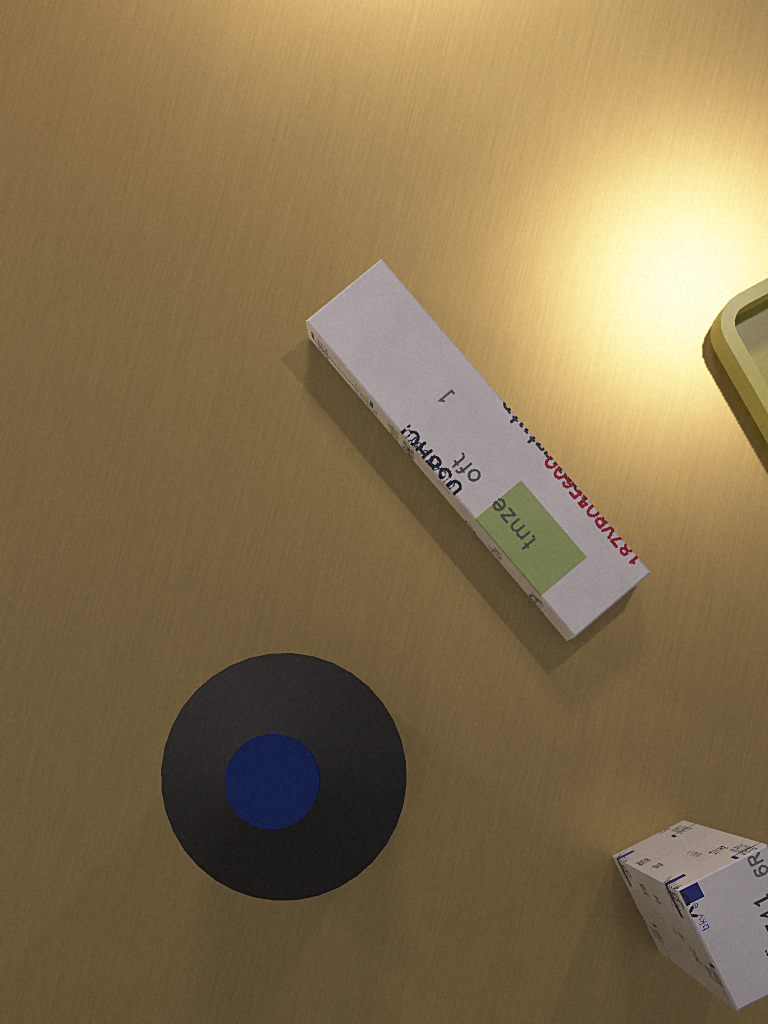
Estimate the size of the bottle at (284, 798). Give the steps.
True size ~ 8.7 cm
Edge pixels: (284, 653), (284, 900)
Apparent size = 900 - 653 = 247 px
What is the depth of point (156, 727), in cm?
92.6
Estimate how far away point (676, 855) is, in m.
0.813
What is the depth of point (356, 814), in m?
0.664
